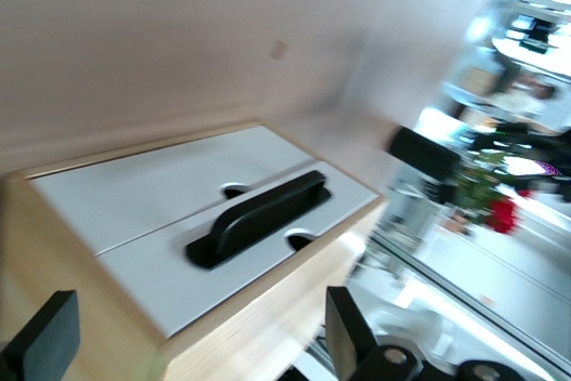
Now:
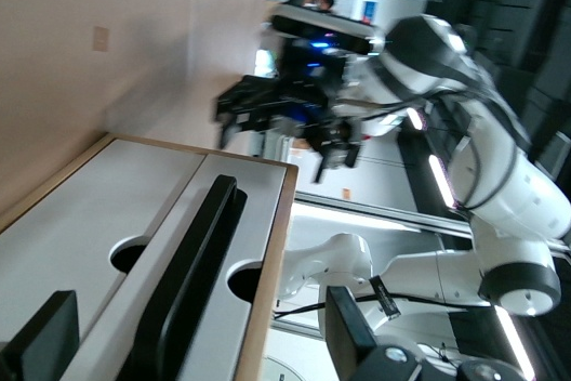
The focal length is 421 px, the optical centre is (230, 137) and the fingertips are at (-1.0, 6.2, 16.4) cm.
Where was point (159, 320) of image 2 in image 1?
[230, 219]
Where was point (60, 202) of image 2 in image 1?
[206, 146]
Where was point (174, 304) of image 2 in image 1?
[243, 216]
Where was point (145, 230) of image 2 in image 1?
[250, 183]
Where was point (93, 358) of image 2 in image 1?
[188, 227]
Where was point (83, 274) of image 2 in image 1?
[201, 189]
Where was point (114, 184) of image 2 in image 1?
[244, 150]
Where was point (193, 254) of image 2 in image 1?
[268, 200]
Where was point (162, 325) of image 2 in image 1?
[230, 222]
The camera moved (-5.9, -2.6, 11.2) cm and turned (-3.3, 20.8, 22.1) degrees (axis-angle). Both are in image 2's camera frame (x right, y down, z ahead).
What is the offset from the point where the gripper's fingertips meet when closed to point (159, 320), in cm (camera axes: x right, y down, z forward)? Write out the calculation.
Same point in image 1: (230, 219)
Lens distortion: small
Without the rotation = (230, 219) rotated by (3.3, -20.8, -22.1) degrees = (104, 222)
Shift in y = 222 − 320 = -98 px
Pixels from centre = 222 − 137 = 85 px
Depth = (focal length × move down − pixels from centre × move ahead) / shift = (421 × (-2.6) − 85 × 11.2) / (-98) = (-1094.6 − 952) / (-98) = -2046.6 / (-98) = 20.9 cm
Right of the camera = (x − centre x) × depth / focal length = (159 − 230) × 20.9 / 421 = -3.5 cm
Down from the camera = (y − centre y) × depth / focal length = (320 − 137) × 20.9 / 421 = 9.1 cm
From the fingertips = (right, down, depth) − fingertips = (-3.5, 9.1, 20.9) − (-1.0, 6.2, 16.4) = (-2.5, 2.9, 4.5) cm
Would the fingertips close on that exact spot? no
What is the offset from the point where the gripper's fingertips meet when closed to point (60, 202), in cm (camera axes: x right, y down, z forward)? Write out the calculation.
Same point in image 1: (206, 146)
Lens distortion: small
Without the rotation = (206, 146) rotated by (3.3, -20.8, -22.1) degrees = (47, 162)
Shift in y = 162 − 202 = -40 px
Pixels from centre = 162 − 137 = 25 px
Depth = (focal length × move down − pixels from centre × move ahead) / shift = (421 × (-2.6) − 25 × 11.2) / (-40) = (-1094.6 − 280) / (-40) = -1374.6 / (-40) = 34.4 cm
Right of the camera ≈ -14.1 cm
Down from the camera ≈ 5.3 cm
From the fingertips = (right, down, depth) − fingertips = (-14.1, 5.3, 34.4) − (-1.0, 6.2, 16.4) = (-13.1, -0.9, 18.0) cm
Would the fingertips close on that exact spot? no
